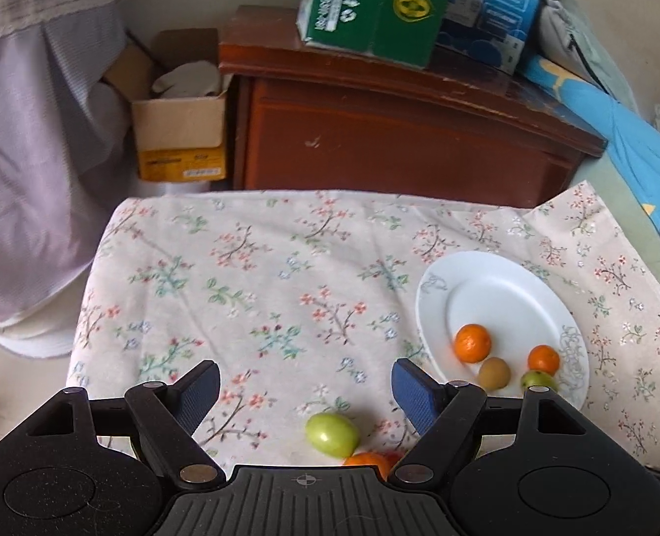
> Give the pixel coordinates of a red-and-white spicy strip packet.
The camera can't see the red-and-white spicy strip packet from here.
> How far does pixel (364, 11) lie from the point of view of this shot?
25.5 centimetres
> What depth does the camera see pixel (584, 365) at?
30.3 centimetres
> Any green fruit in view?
Yes
